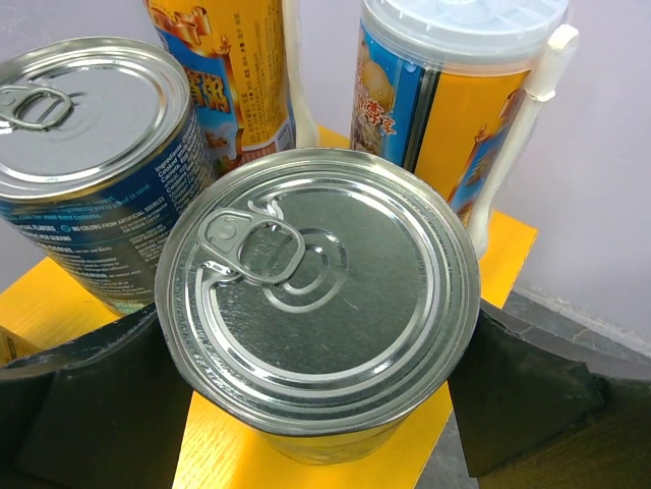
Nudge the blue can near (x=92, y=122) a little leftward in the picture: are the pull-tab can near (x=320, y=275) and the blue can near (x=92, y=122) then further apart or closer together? Further apart
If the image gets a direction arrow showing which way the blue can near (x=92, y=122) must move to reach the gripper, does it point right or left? Right
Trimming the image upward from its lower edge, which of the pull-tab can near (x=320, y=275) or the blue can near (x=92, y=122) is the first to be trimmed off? The pull-tab can
